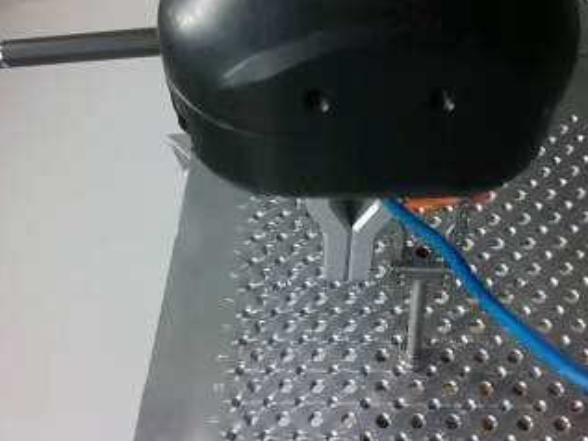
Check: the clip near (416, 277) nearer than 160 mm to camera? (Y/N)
N.

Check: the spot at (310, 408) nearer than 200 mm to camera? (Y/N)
N.

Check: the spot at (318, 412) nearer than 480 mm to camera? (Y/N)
Y.

